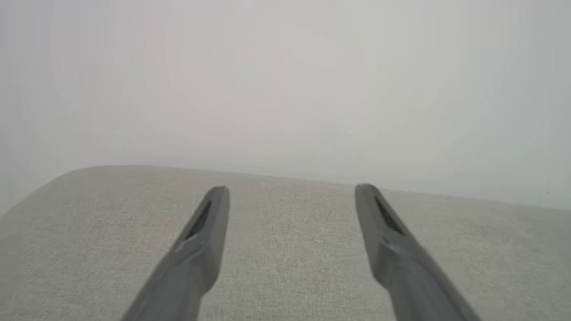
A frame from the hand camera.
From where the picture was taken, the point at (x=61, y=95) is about 56.4 centimetres away.
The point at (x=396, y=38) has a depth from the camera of 50.9 centimetres.
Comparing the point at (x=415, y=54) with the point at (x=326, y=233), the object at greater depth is the point at (x=415, y=54).
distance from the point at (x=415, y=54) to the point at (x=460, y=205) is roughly 26.0 centimetres
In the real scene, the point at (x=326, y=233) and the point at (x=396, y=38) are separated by 35.4 centimetres, point to point.
